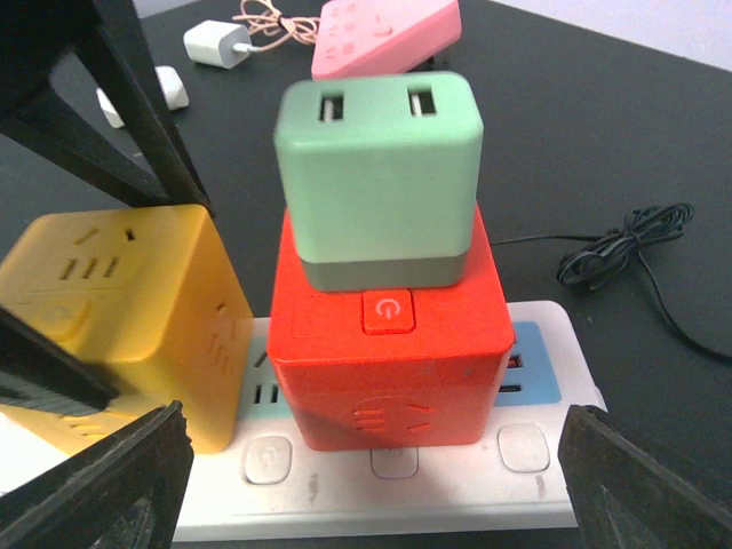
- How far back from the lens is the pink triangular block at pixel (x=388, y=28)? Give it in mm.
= 339
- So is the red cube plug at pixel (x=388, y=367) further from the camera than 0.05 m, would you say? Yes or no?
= yes
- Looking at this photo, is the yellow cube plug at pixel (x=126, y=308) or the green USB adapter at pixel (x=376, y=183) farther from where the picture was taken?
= yellow cube plug
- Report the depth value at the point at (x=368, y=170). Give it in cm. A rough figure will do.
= 9
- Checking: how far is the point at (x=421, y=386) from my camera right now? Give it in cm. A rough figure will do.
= 11
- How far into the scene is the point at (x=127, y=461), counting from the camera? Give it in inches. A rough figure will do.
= 3
